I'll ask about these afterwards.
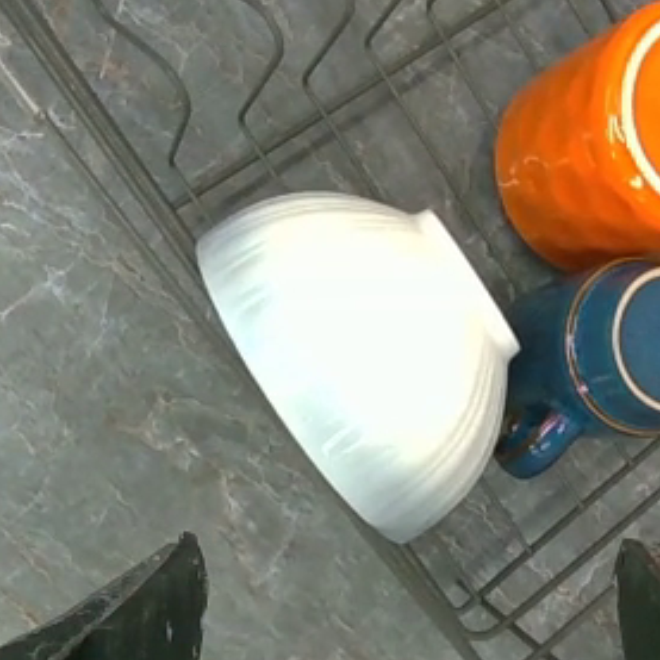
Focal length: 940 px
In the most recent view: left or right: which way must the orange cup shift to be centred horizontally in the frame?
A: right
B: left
B
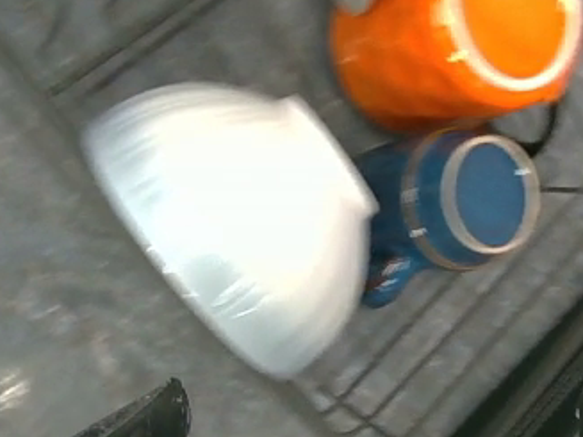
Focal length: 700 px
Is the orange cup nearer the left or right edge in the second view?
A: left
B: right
B
